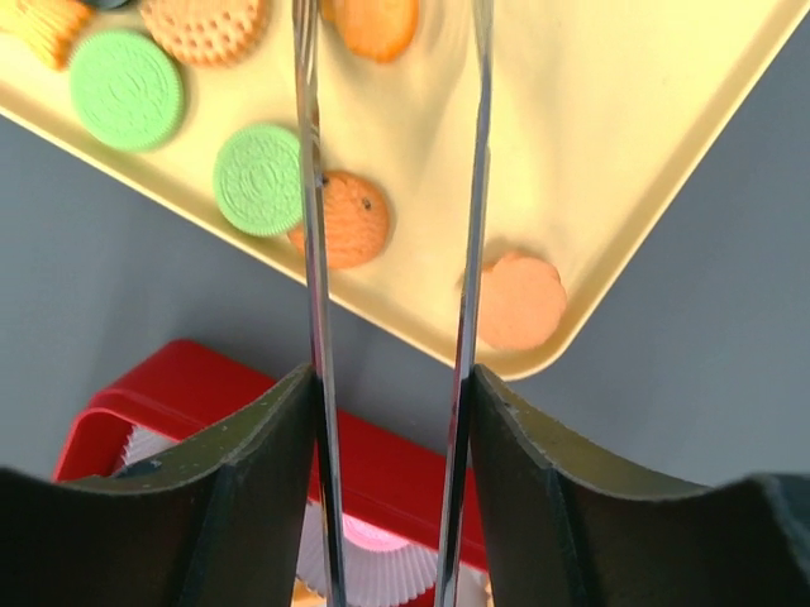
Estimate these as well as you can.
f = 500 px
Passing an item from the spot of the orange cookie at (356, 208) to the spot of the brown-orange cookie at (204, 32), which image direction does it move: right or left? left
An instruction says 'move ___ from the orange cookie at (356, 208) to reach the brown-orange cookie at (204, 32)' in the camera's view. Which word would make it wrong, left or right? right
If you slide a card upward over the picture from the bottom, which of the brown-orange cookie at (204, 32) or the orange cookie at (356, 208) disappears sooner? the orange cookie
